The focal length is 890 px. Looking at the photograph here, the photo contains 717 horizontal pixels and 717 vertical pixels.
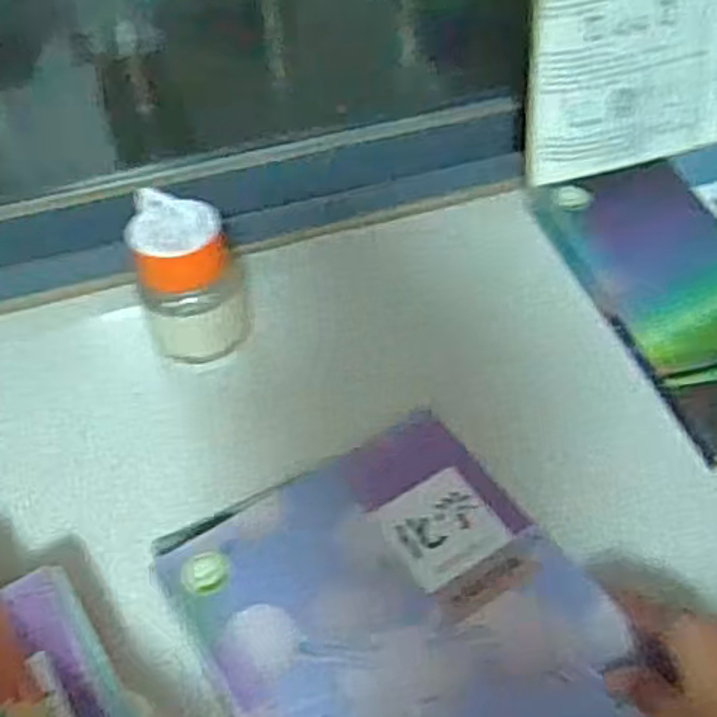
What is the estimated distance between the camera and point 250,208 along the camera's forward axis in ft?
2.548

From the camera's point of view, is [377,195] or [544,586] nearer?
[544,586]

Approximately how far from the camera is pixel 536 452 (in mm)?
655

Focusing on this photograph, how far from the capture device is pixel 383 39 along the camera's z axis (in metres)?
0.766

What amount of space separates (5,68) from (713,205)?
1.952 feet

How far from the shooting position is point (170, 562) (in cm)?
54.8

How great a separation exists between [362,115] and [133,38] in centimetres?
20.1

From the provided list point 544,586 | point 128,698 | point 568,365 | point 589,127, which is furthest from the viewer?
point 589,127

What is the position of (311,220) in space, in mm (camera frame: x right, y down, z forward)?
(-43, -124, 809)

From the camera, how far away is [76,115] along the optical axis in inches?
30.39

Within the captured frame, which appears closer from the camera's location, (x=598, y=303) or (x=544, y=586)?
(x=544, y=586)

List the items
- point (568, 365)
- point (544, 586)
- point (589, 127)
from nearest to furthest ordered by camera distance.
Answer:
1. point (544, 586)
2. point (568, 365)
3. point (589, 127)

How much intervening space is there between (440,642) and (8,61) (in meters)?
0.567

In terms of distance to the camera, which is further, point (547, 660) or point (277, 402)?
point (277, 402)

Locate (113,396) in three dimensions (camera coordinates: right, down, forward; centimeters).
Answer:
(-20.0, 3.2, 73.1)

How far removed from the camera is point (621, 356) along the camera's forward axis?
658mm

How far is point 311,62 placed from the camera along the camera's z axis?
0.762 metres

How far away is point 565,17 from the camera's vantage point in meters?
0.711

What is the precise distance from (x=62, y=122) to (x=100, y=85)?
48mm

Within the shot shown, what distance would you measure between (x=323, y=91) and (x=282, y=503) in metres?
0.386

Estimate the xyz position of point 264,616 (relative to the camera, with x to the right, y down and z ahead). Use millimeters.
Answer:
(-55, 152, 521)

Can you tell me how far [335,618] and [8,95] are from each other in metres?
0.514

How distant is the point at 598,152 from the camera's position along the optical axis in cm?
79.1
